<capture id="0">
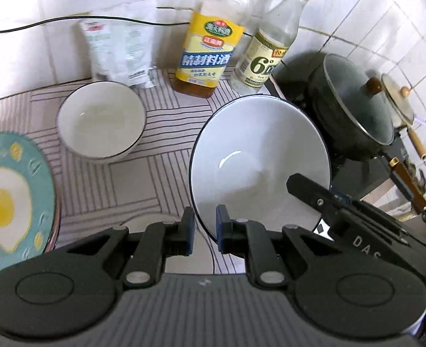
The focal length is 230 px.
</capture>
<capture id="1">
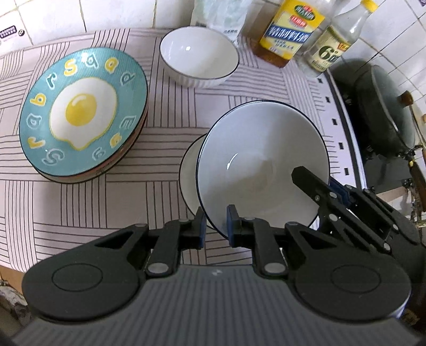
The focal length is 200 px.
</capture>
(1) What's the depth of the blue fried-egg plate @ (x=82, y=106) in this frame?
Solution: Approximately 21.1 centimetres
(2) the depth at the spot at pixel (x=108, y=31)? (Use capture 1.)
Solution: Approximately 27.4 centimetres
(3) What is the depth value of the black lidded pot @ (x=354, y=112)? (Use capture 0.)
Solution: Approximately 38.3 centimetres
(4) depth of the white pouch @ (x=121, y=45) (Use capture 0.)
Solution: Approximately 24.9 centimetres
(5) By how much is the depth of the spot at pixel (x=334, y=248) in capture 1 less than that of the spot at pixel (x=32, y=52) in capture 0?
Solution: 15.6 centimetres
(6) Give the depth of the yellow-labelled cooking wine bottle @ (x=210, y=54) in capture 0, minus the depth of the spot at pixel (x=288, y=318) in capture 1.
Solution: 24.9 centimetres
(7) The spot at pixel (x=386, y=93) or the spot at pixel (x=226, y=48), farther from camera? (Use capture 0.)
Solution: The spot at pixel (x=386, y=93)
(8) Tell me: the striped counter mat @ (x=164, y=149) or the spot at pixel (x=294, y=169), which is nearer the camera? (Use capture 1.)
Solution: The spot at pixel (x=294, y=169)
